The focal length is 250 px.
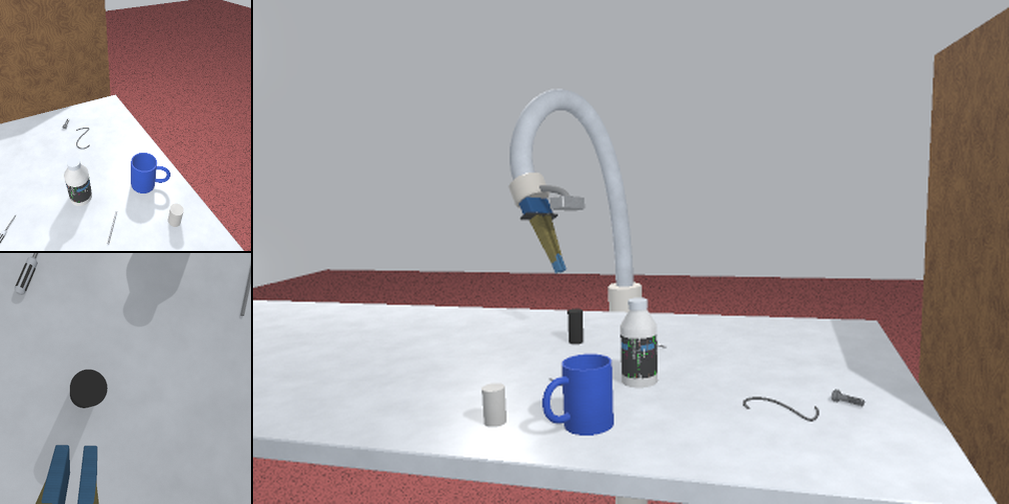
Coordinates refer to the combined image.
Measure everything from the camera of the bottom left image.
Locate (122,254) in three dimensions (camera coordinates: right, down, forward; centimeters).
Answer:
(-0.4, -13.8, 28.2)

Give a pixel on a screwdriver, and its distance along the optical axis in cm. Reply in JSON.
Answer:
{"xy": [26, 275], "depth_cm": 24.4}

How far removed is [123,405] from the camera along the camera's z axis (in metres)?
0.260

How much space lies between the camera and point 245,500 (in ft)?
0.902

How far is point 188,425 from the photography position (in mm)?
272

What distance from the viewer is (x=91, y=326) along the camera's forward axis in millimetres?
264

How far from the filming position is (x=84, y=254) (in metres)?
0.272

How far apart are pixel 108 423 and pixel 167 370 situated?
8.5cm

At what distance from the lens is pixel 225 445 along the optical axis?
0.278 m

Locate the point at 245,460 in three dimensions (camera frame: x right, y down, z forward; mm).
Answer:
(126, 87, 281)

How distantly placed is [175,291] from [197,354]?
0.247 ft

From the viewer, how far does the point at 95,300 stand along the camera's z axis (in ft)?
0.880

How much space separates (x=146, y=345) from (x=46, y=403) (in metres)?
0.121

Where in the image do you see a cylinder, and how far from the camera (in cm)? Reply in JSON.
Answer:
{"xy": [88, 389], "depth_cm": 19.1}

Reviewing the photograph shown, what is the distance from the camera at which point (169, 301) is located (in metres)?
0.287
